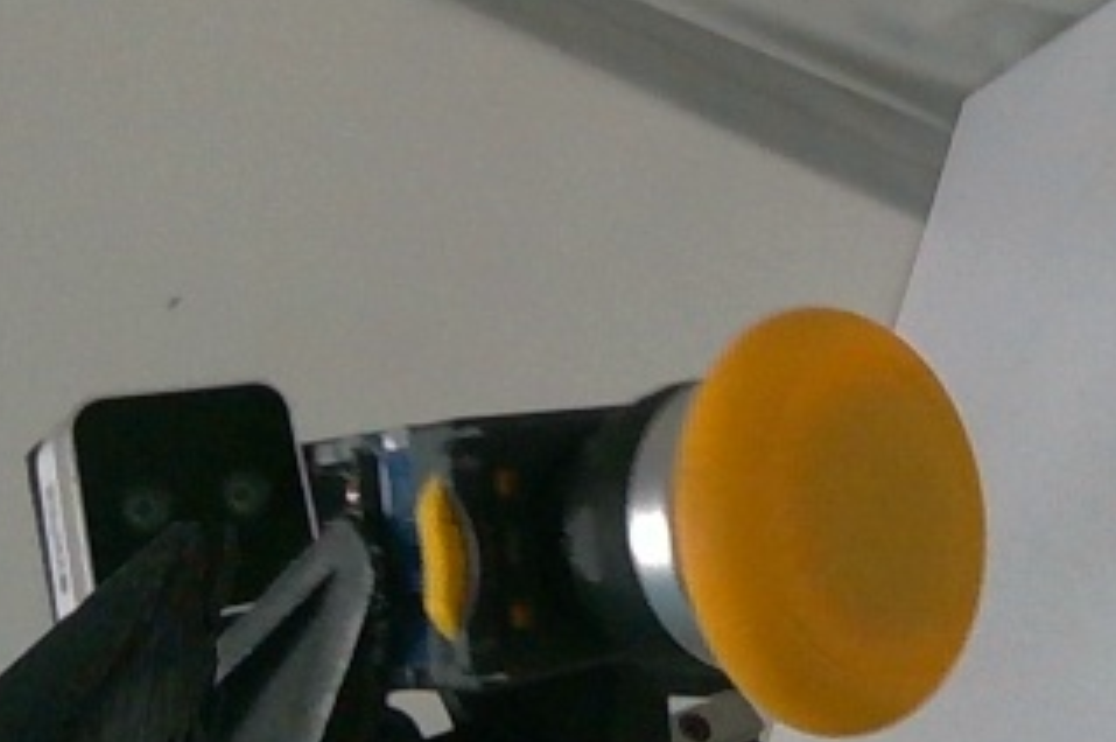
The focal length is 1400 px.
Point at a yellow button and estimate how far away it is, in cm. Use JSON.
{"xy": [830, 516], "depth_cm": 11.8}
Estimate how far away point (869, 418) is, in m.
0.122
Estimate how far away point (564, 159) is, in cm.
90.6
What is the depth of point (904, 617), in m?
0.120
